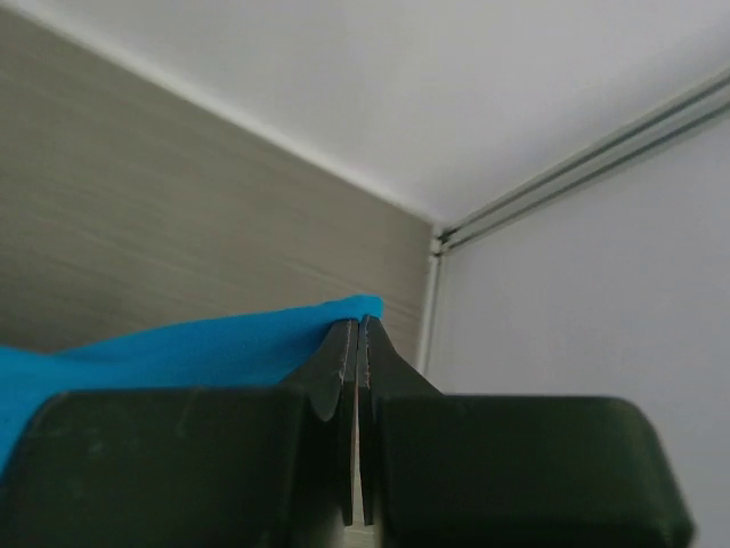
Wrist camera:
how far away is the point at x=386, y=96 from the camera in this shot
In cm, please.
49.3 cm
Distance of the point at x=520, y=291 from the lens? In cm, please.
55.3 cm
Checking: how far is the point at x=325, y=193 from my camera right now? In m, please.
0.582 m
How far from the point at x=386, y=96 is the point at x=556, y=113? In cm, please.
18.4 cm
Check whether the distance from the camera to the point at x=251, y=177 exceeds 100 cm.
no
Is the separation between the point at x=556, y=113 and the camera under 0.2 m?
no
